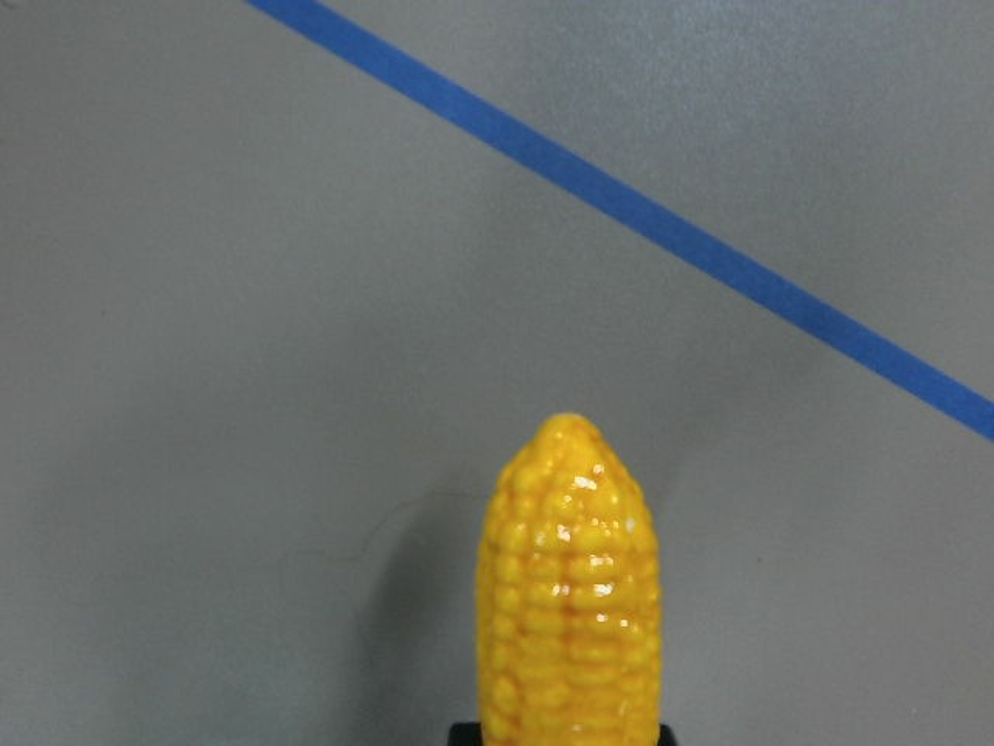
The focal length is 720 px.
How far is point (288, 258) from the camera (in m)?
0.208
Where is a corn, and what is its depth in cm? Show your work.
Pixel: (567, 568)
Opposite edges: (477, 580), (657, 580)
Size in pixels = 657 - 477 = 180 px
True size ≈ 3.3 cm
Distance = focal length * true size / size in pixels = 720 * 3.3 / 180 = 13.2 cm
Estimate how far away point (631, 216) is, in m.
0.209
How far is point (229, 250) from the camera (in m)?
0.207
